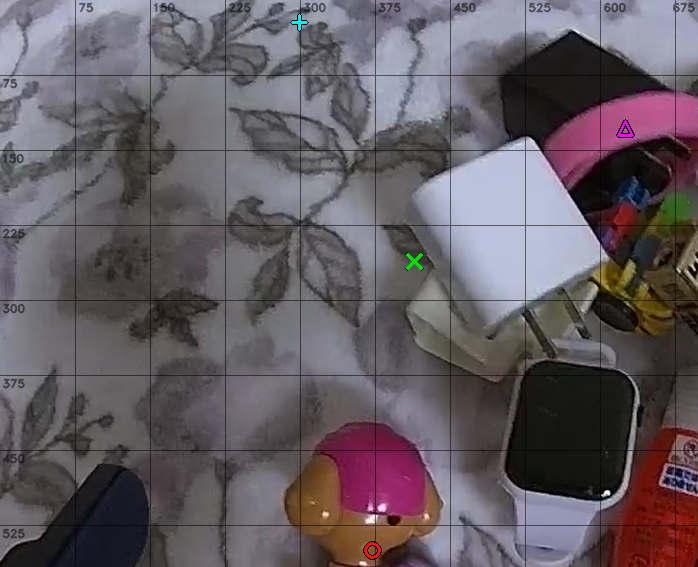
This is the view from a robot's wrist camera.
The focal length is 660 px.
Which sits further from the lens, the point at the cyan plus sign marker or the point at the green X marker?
the point at the cyan plus sign marker

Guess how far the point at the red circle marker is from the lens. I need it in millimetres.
roughly 177 millimeters

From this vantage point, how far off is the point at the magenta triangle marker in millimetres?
roughly 187 millimeters

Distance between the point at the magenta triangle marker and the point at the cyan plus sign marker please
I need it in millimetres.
roughly 165 millimeters

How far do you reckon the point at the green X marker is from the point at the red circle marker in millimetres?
roughly 102 millimeters

